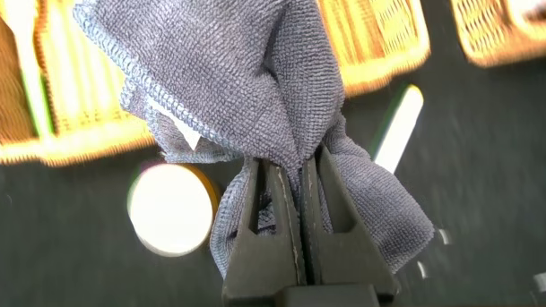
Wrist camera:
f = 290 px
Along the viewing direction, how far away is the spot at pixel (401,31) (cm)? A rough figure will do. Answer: 30
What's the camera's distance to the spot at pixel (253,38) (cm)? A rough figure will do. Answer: 10
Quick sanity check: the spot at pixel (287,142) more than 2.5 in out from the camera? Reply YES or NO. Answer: YES
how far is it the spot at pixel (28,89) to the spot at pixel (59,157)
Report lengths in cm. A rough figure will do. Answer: 7
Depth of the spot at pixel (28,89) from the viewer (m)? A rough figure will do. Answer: 0.28
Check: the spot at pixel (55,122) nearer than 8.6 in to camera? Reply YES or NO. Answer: NO
